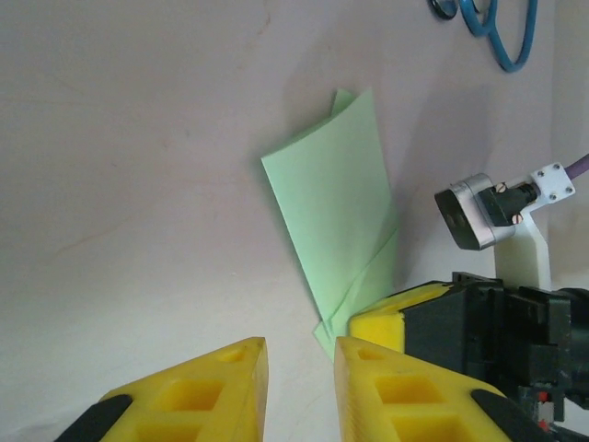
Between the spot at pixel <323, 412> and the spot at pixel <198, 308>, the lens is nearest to the spot at pixel <198, 308>.
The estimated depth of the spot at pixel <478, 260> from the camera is 37.0cm.
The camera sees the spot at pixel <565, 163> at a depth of 60.7cm.
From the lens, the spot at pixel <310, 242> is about 19.9cm away.
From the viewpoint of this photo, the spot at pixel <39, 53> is 11.2cm away.
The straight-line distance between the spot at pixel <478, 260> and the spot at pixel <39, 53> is 38.4cm.
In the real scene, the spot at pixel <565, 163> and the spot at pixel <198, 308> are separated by 68.7cm, point to point.
